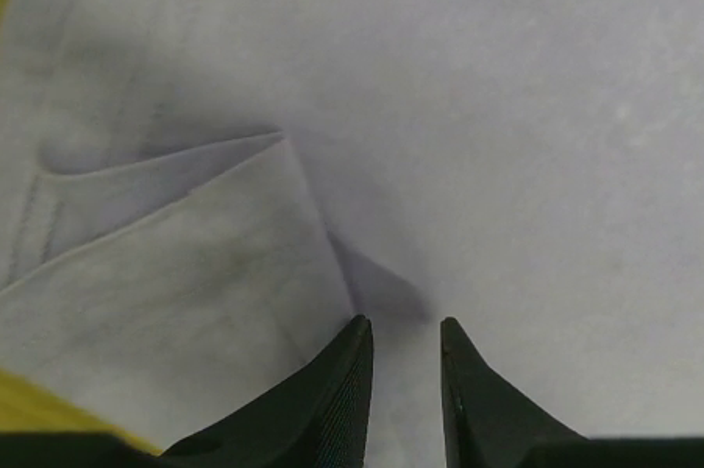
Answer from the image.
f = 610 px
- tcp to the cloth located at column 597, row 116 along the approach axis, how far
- Still 4.3cm.
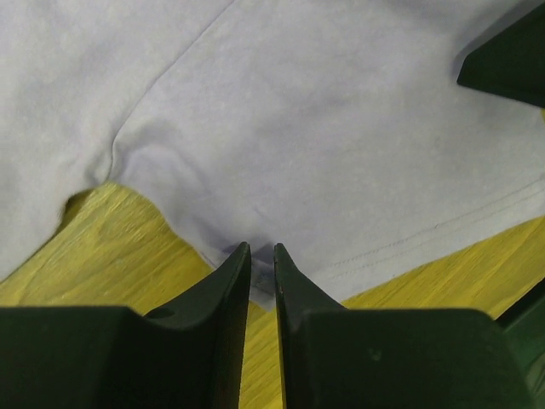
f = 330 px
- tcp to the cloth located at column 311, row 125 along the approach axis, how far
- Still 3.9cm.
